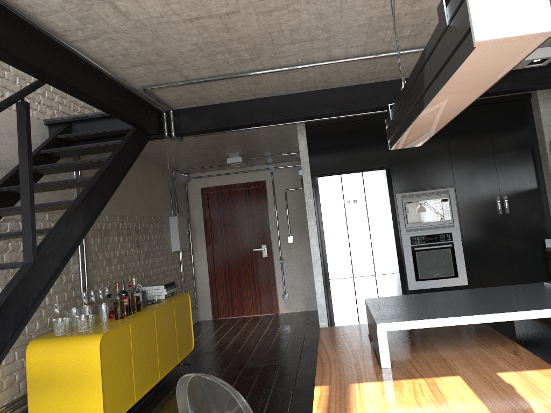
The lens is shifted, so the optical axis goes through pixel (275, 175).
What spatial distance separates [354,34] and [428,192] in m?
2.52

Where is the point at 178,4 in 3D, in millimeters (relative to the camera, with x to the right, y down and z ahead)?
(-458, -812, 2260)

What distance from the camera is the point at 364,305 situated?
15.9 feet

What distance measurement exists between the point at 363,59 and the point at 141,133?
6.11ft

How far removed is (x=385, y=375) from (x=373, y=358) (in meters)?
0.25

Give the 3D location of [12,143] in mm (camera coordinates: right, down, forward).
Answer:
(-2024, -248, 3658)

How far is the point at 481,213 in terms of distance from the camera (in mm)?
4804

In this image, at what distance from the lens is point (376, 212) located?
4912 mm

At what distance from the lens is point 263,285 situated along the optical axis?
795 centimetres

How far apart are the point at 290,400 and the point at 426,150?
9.06ft

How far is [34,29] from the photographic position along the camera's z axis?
2306 mm

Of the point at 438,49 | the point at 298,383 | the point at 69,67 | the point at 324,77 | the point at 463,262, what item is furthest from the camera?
the point at 463,262

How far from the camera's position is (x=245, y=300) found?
796 cm

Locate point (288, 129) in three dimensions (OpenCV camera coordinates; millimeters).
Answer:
(144, -520, 5411)

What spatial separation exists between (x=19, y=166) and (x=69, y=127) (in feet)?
6.28

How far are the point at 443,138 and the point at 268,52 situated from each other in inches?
104

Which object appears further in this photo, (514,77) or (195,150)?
(195,150)

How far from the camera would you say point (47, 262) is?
2388 mm

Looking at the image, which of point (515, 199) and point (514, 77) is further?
point (515, 199)

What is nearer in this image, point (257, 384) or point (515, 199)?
point (257, 384)

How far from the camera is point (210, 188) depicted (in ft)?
26.8

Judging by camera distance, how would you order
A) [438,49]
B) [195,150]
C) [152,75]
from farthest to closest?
[195,150]
[152,75]
[438,49]

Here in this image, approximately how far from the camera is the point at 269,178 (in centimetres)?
808
